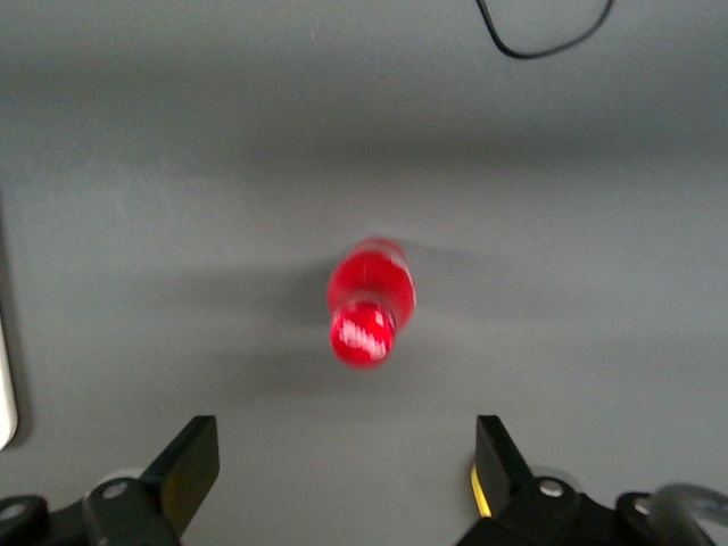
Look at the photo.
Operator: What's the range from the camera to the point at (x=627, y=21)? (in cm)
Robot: Roughly 31.8 cm.
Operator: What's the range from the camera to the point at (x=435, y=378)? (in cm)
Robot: Roughly 36.4 cm.
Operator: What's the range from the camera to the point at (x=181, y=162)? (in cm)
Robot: Roughly 34.5 cm.
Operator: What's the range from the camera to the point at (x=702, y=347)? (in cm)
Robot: Roughly 35.2 cm.
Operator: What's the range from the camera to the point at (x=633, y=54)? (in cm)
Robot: Roughly 32.1 cm.
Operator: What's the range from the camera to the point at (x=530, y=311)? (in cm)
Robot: Roughly 35.3 cm.
